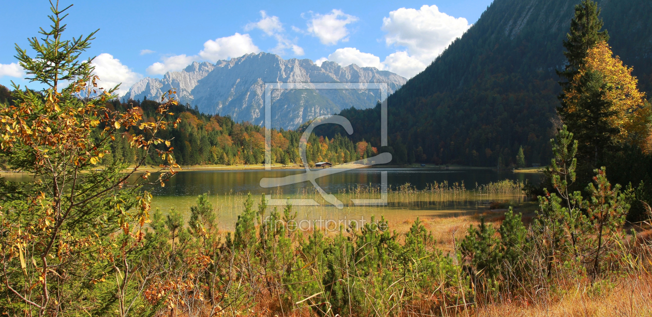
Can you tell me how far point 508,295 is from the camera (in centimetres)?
360

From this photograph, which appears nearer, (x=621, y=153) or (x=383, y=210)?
(x=621, y=153)

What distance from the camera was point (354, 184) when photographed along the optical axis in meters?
35.9

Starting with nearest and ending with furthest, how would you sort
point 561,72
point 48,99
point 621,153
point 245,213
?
point 48,99
point 245,213
point 621,153
point 561,72

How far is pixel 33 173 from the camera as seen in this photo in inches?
142

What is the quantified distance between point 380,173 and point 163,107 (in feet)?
193

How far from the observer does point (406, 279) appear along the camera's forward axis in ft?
11.2

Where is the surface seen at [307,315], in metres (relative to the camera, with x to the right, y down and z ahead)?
(-0.26, 2.15, 4.45)

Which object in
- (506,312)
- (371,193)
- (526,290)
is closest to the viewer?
(506,312)

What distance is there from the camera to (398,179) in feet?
147

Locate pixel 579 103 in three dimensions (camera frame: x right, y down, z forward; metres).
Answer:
(11.87, -2.58, 15.17)

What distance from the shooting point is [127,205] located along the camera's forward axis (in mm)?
4113

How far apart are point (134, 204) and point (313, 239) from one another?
9.81 feet

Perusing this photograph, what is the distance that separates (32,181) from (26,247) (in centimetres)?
165

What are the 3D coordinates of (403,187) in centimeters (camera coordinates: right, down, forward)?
(779, 287, 3244)

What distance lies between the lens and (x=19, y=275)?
3646mm

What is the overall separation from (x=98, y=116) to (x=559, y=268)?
222 inches

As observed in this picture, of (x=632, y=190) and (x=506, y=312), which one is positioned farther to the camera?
(x=632, y=190)

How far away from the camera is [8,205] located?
145 inches

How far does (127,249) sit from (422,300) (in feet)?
12.2

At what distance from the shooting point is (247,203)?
6.95 meters

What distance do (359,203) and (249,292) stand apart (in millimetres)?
18396

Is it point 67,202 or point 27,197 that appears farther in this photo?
point 67,202
